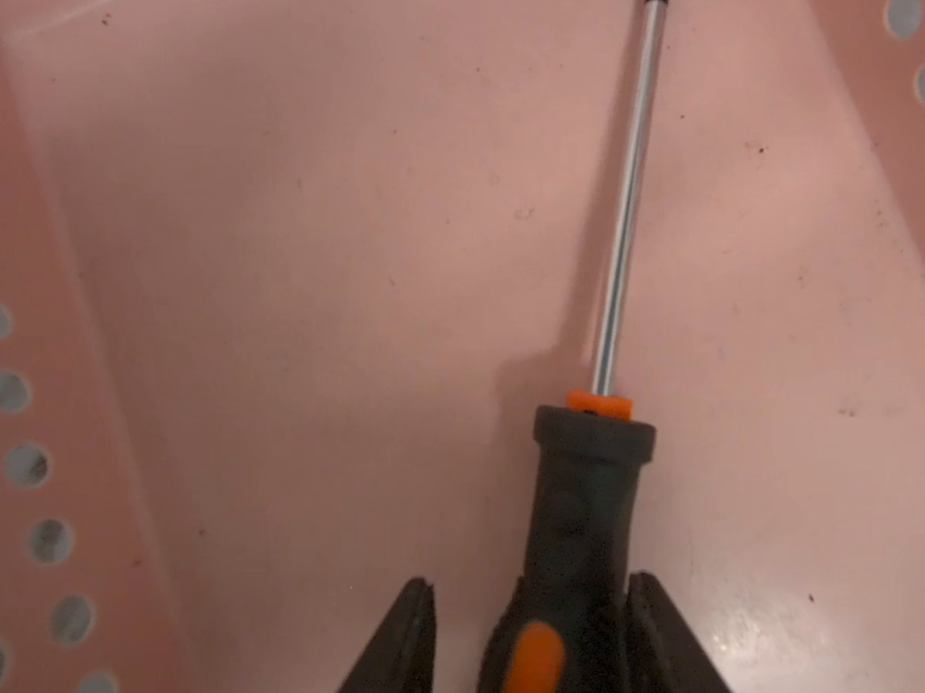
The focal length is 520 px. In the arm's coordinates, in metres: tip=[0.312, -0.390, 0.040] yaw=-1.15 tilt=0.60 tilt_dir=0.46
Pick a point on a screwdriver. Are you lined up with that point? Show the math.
Screwdriver: pixel (551, 678)
Where the gripper would land, going straight down: (526, 608)
Gap right in the image ≈ 0.004 m
Gap up in the image ≈ -0.005 m
Image right, in the arm's axes = (cos(yaw), sin(yaw)) = (cos(-1.15), sin(-1.15)) = (0.408, -0.913)
Image up, in the arm's axes = (-sin(yaw), cos(yaw)) = (0.913, 0.408)
Move = gap right × image right + gap up × image up = 0.004 × (0.408, -0.913) + (-0.005) × (0.913, 0.408) = (-0.003, -0.006) m
Target = tip + move = (0.312, -0.390) + (-0.003, -0.006) = (0.309, -0.396) m
Length of the move = √((-0.003)² + (-0.006)²) = 0.007 m
Lined up (within 0.02 m)? 0.007 < 0.02, so yes
